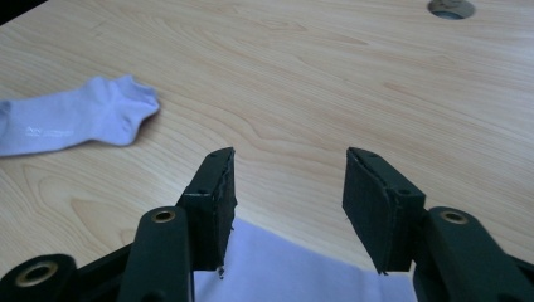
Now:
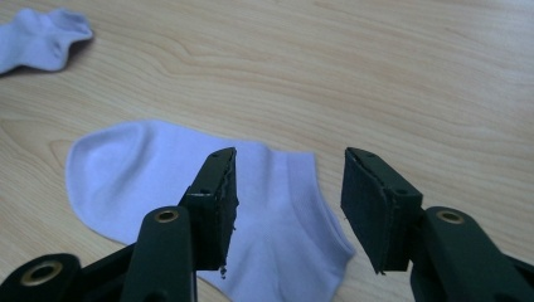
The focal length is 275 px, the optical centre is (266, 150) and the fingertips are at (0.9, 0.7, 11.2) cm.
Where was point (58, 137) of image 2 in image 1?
[128, 226]
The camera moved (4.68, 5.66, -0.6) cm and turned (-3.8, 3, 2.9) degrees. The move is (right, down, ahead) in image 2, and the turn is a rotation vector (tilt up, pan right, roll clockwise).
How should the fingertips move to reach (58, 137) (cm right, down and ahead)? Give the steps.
Same point in image 1: (128, 226)
Lens distortion: small
Without the rotation = (128, 226) rotated by (3.8, -3, -2.9) degrees = (116, 216)
Parallax in y = 216 - 137 = 79 px
Pixels from centre = 216 - 150 = 66 px
Depth = (focal length * move down - pixels from centre * move ahead) / parallax = (275 * 5.66 - 66 * (-0.6)) / 79 = (1556.5 - (-39.6)) / 79 = 1596.1 / 79 = 20.2 cm
Right of the camera ≈ -15.4 cm
Down from the camera ≈ -1.0 cm
From the fingertips = (right, down, depth) - fingertips = (-15.4, -1.0, 20.2) - (0.9, 0.7, 11.2) = (-16.3, -1.7, 9.0) cm
Between the fingers? no
